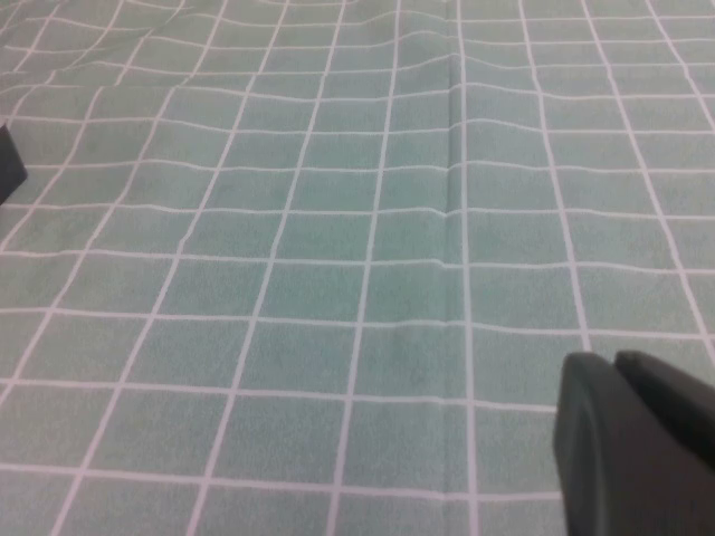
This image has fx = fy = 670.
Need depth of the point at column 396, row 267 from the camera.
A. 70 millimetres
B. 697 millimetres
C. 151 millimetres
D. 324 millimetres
D
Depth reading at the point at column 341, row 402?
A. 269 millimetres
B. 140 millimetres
A
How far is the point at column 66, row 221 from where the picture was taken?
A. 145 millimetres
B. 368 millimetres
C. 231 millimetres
B
